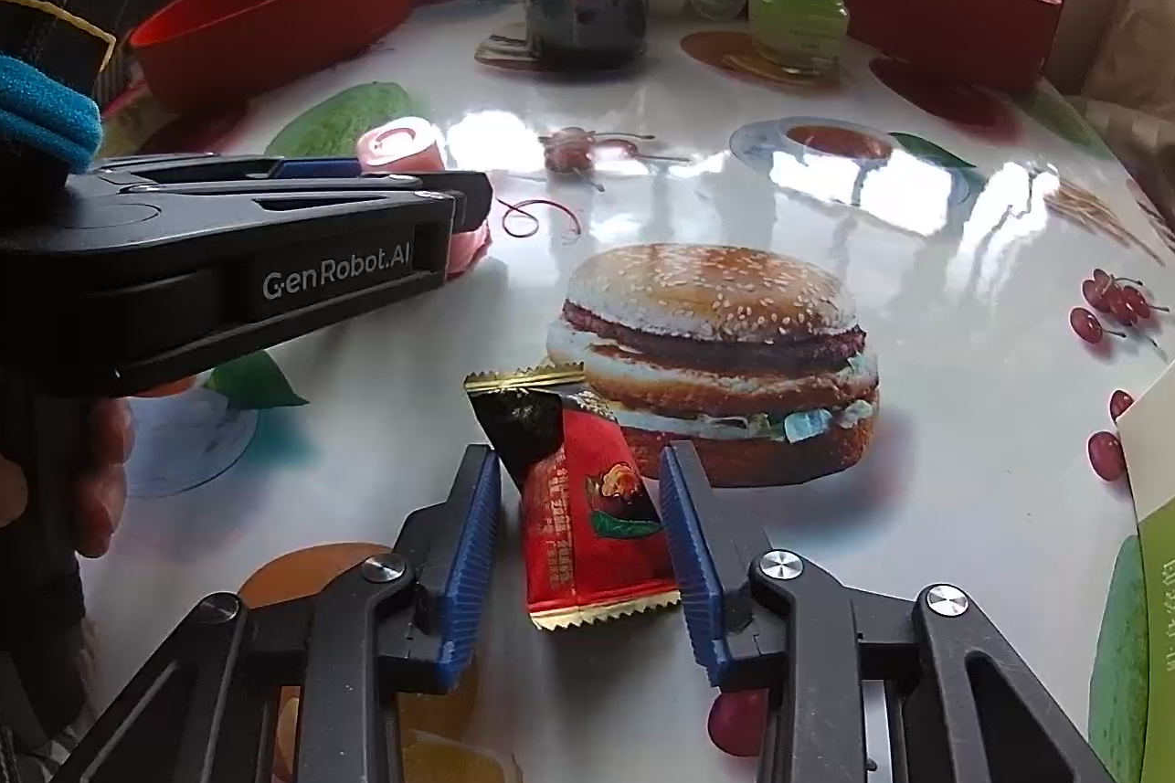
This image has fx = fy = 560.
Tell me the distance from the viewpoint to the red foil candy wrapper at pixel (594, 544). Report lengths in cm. 10.1 centimetres
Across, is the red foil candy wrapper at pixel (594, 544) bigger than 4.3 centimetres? no
